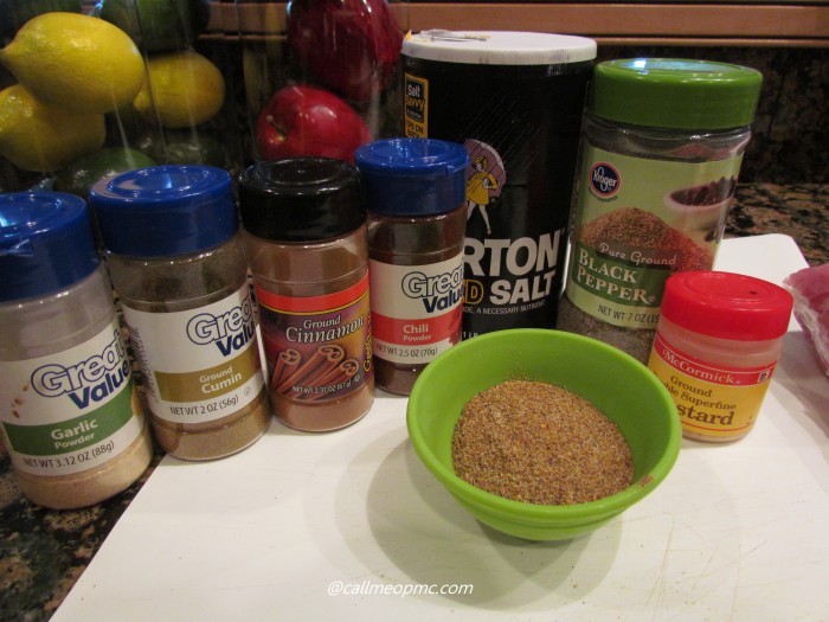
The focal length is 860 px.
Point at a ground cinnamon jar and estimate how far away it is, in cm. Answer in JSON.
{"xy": [310, 288], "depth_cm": 32.7}
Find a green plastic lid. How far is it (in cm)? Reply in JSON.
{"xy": [675, 93], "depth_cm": 33.2}
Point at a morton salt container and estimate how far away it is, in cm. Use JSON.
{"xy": [505, 159], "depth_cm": 36.0}
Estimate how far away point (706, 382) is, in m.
0.341
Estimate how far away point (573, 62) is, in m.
0.348
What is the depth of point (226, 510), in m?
0.321
